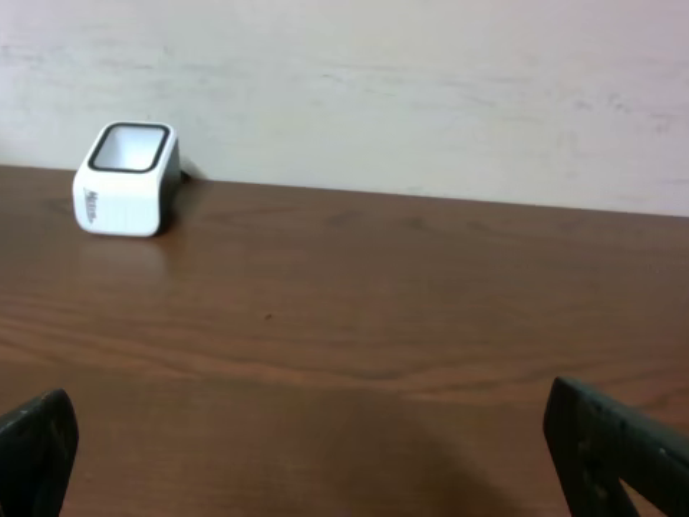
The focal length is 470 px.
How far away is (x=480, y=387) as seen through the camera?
33.7 centimetres

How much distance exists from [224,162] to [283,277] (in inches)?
9.24

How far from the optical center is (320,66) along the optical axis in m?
0.528

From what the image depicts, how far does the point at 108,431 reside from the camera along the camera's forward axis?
0.269m

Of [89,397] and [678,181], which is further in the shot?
[678,181]

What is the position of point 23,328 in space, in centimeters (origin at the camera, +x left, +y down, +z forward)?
(24.5, 5.3, 33.3)

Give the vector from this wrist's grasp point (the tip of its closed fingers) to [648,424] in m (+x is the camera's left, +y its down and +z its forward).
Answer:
(-0.057, -0.008, -0.017)

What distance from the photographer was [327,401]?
0.310 m

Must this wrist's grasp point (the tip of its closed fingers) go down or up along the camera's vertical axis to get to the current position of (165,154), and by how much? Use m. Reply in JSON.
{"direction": "up", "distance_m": 0.142}

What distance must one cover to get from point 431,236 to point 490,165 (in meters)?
0.142

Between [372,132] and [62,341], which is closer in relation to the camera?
[62,341]

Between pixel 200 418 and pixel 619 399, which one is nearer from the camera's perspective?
pixel 200 418

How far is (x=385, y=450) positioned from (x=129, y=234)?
1.088 ft

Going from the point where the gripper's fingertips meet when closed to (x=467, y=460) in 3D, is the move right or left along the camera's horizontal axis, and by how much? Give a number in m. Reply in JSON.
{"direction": "right", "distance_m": 0.081}

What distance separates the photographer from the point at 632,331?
1.346 ft

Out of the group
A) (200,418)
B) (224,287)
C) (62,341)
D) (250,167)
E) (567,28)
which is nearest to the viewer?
(200,418)

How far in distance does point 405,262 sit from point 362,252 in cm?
4.4

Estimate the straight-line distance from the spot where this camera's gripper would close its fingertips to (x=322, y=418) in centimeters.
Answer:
21.4

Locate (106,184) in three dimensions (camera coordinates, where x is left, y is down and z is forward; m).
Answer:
(0.231, -0.072, 0.433)

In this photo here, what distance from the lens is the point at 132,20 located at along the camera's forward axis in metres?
0.499

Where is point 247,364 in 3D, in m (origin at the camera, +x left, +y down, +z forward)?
(0.070, 0.076, 0.330)

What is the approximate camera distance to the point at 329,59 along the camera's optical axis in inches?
20.63

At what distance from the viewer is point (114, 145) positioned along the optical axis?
1.540 feet

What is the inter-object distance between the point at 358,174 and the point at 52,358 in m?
0.404

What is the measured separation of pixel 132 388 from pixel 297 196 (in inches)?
13.24

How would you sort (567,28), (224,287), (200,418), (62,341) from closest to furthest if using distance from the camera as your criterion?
1. (200,418)
2. (62,341)
3. (224,287)
4. (567,28)

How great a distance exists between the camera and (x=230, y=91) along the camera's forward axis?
0.541m
